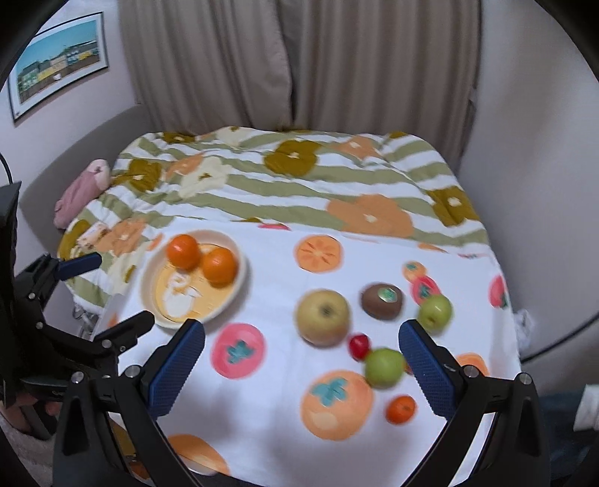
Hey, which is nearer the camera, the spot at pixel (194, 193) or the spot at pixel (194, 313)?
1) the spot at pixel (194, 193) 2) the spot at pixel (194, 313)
2
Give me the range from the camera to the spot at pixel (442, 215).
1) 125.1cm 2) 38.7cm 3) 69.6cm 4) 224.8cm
3
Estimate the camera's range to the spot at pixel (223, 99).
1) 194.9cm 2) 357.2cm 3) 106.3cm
3
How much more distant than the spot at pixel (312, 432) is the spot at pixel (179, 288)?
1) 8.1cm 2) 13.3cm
2
